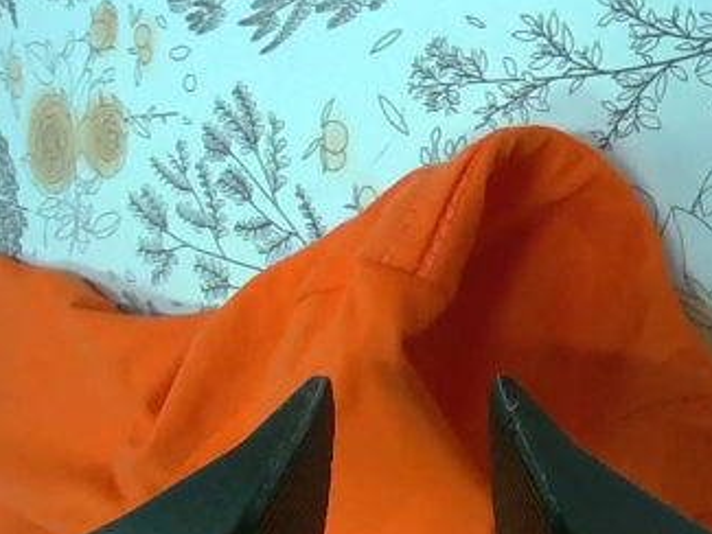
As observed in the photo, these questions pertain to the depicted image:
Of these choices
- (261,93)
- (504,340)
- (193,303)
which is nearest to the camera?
(504,340)

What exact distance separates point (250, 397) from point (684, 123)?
131 mm

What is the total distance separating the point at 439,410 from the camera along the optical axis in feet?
0.57

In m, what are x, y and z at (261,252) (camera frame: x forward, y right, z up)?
(0.257, -0.027, 0.004)

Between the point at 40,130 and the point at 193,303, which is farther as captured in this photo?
the point at 40,130

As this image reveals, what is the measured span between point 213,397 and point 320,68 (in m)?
0.10

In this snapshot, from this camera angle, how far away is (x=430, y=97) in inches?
8.18

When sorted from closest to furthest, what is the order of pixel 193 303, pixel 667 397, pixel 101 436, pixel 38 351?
pixel 667 397
pixel 193 303
pixel 101 436
pixel 38 351

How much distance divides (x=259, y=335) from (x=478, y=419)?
70 millimetres

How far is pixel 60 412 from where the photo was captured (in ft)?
1.12

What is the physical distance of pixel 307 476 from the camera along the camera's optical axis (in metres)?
0.11

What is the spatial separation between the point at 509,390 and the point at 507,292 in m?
0.05

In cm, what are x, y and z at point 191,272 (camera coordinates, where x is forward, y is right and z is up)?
(28.3, -5.3, -0.2)

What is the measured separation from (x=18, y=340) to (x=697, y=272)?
0.29 metres

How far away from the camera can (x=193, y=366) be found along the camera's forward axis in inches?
9.53

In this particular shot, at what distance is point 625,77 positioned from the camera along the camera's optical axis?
0.561 ft

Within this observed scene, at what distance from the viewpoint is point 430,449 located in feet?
0.58

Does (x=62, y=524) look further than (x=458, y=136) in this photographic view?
Yes

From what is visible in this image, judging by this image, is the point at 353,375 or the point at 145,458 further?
the point at 145,458

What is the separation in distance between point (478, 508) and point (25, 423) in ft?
0.80

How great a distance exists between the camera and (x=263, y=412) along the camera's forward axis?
0.727 feet

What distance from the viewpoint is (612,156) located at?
0.17 metres

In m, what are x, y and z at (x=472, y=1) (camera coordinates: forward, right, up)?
(0.197, 0.027, 0.061)
